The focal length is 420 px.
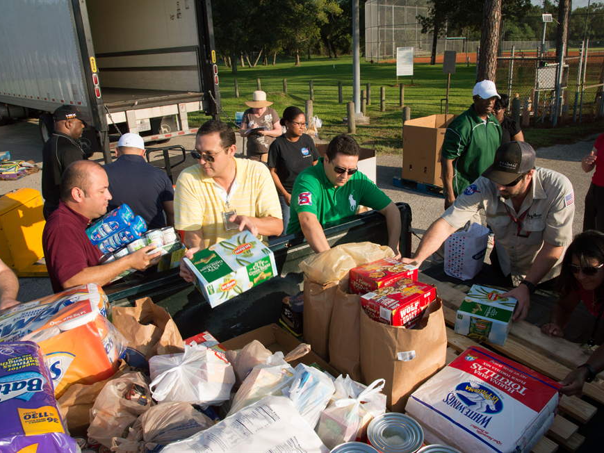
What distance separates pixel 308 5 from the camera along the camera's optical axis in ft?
148

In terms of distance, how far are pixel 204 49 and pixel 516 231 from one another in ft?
27.6

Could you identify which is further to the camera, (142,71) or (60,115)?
(142,71)

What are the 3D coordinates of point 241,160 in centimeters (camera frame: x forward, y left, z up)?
(339, 48, 52)

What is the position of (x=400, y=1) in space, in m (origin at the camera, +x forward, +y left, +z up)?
(40.12, -9.40, 21.46)

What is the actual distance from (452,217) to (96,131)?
26.9 feet

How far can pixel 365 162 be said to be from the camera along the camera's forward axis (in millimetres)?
6563

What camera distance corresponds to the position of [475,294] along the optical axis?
2.50 meters

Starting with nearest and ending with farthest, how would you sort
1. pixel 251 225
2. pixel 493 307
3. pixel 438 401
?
pixel 438 401, pixel 493 307, pixel 251 225

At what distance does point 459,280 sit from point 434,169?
4.85m

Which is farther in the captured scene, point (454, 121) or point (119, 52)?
point (119, 52)

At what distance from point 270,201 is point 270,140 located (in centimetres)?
353

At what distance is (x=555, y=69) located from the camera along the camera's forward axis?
512 inches

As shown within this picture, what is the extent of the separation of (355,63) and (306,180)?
34.5 ft

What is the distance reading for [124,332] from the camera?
6.86ft

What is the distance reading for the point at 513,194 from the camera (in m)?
2.94

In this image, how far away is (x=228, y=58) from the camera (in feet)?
164

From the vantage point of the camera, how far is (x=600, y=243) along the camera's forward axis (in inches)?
88.7

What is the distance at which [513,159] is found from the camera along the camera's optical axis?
2.74 metres

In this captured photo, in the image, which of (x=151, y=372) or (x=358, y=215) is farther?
(x=358, y=215)

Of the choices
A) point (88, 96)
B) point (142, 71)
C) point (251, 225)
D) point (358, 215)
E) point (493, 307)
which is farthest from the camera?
point (142, 71)

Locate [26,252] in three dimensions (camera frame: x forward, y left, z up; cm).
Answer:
(587, 377, -36)

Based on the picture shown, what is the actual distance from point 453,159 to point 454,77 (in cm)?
2800
